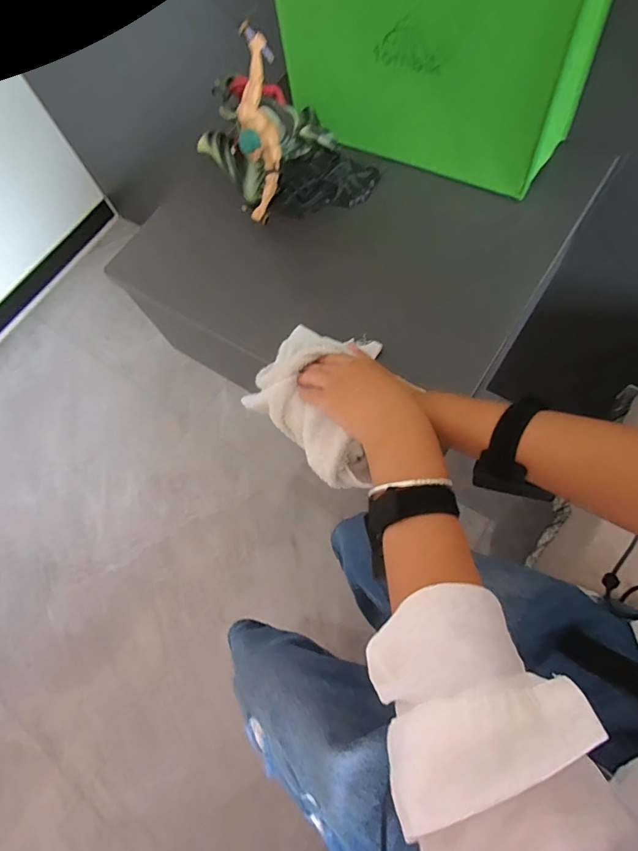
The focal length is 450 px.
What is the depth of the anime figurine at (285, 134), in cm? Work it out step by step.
Opposite edges: (239, 28), (374, 189)
Actual size ≈ 24.7 cm
Size in pixels = √((374 − 239)² + (189 − 28)²) = 210 px
Distance from the camera = focal length × actual size ÷ size in pixels = 450 × 24.7 ÷ 210 = 52.9 cm
